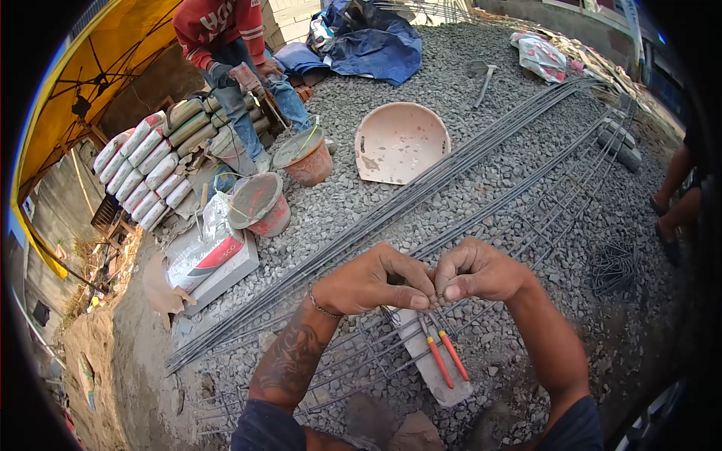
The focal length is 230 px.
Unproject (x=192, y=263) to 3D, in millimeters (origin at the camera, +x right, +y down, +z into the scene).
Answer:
(-737, 132, 788)

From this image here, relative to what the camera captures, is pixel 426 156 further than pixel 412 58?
No

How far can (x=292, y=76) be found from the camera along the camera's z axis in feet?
4.226

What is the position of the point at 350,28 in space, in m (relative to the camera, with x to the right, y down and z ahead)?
(-0.089, -1.396, 1.120)

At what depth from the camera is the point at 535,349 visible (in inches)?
8.41

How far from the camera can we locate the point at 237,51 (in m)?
0.733

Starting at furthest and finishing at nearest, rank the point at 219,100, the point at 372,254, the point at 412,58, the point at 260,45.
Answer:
1. the point at 412,58
2. the point at 219,100
3. the point at 260,45
4. the point at 372,254

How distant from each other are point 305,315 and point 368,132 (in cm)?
95.0

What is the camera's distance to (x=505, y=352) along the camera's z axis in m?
0.512

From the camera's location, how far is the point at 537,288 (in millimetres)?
208

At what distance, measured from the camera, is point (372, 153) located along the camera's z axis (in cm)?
102.1

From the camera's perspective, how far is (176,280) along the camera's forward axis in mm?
774

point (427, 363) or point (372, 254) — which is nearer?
point (372, 254)

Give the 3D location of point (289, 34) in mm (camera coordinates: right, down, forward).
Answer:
(-743, -1984, 1579)

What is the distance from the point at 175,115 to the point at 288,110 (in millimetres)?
925

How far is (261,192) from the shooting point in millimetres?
988

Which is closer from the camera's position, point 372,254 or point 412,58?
point 372,254

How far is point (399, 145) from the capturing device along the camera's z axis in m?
1.030

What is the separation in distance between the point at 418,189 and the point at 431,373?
65.1 centimetres

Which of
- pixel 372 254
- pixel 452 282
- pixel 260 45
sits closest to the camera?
pixel 452 282

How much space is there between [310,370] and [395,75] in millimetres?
1534

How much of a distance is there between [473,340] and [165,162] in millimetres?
2007

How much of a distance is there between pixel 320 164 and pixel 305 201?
7.02 inches
